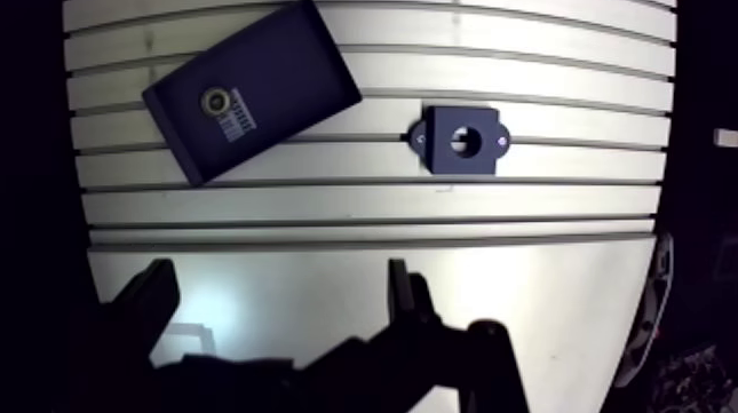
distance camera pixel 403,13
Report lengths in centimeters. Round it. 44cm
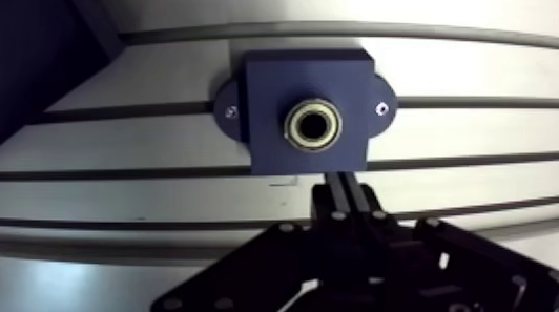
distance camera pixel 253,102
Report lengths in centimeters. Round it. 23cm
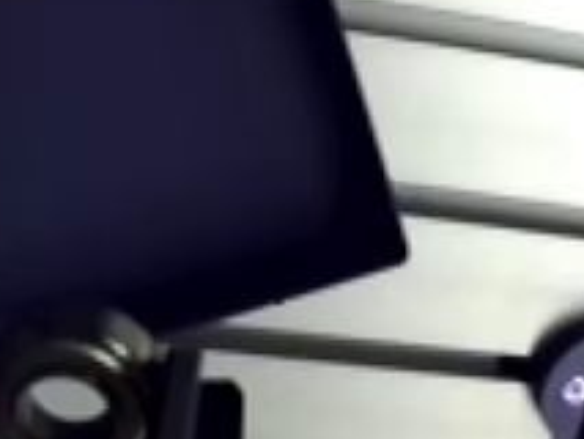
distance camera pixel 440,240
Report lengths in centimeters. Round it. 30cm
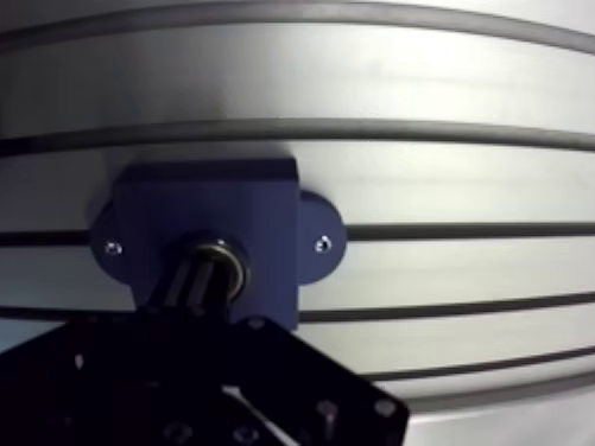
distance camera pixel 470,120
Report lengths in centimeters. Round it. 19cm
